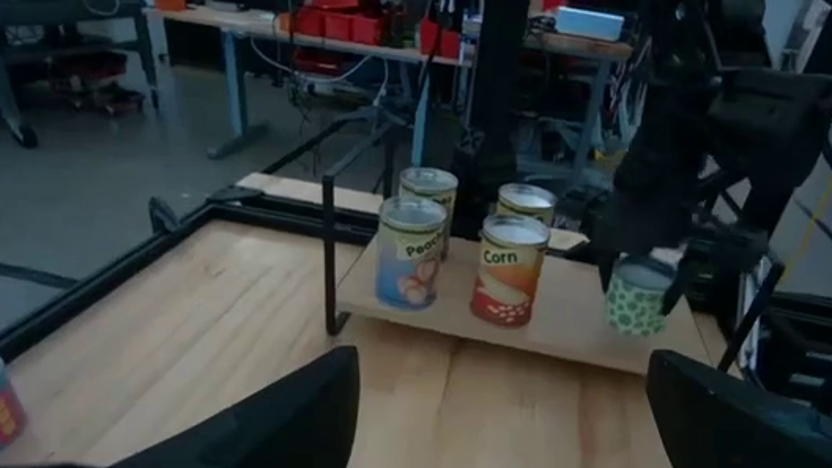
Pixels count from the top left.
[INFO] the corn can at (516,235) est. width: 6.0 cm.
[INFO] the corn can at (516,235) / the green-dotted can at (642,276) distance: 12.6 cm.
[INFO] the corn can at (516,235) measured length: 11.2 cm.
